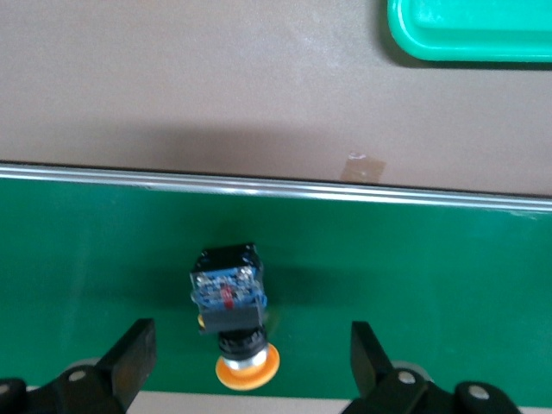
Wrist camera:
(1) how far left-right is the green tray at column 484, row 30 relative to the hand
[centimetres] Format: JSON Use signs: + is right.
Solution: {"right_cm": 14.7}
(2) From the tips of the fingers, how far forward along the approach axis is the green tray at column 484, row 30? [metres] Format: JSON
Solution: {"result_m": 0.073}
